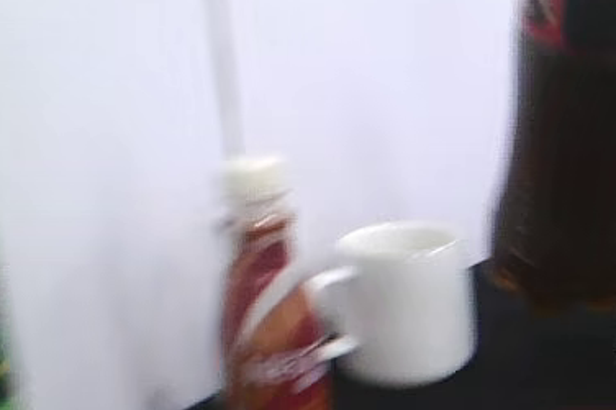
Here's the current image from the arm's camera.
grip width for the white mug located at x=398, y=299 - 9.5 centimeters
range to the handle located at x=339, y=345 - 51.7 centimeters
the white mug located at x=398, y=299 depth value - 50.3 centimeters
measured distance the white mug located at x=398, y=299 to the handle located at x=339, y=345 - 5.0 centimeters
